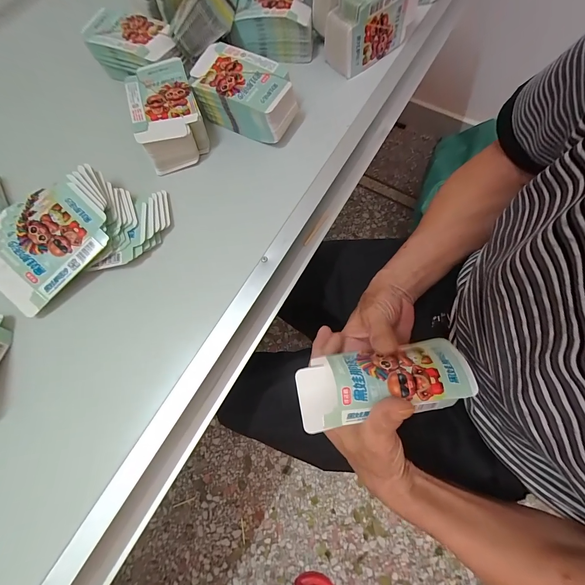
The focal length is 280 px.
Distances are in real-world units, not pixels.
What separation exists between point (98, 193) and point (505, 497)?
0.583 m

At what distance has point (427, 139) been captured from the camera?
141.2cm

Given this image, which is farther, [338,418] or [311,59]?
[311,59]

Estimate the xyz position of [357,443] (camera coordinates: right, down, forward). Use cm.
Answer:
(5.9, 13.8, 25.9)

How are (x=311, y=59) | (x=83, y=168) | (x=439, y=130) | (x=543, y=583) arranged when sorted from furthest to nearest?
(x=439, y=130)
(x=311, y=59)
(x=83, y=168)
(x=543, y=583)

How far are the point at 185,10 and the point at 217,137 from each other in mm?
165

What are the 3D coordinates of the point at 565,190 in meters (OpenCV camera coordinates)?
(0.208, -0.078, 0.217)

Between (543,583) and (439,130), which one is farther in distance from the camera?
(439,130)

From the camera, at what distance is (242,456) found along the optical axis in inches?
35.66

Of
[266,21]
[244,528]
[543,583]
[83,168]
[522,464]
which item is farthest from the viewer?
[244,528]

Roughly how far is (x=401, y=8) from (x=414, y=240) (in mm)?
385

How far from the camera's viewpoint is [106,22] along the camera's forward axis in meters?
0.453

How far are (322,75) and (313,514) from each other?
3.633 feet

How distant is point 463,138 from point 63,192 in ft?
3.932

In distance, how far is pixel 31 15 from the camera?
0.850 meters

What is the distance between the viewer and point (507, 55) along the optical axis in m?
1.046

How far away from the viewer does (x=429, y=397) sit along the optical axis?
0.238m

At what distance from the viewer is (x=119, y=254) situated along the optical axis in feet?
1.162

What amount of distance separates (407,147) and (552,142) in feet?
4.217

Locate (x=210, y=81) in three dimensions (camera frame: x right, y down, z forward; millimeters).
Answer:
(-114, -293, 393)

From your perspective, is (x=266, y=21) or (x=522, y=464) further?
(x=266, y=21)

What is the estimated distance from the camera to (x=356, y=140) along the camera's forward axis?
0.418m

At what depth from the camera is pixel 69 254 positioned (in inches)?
13.17
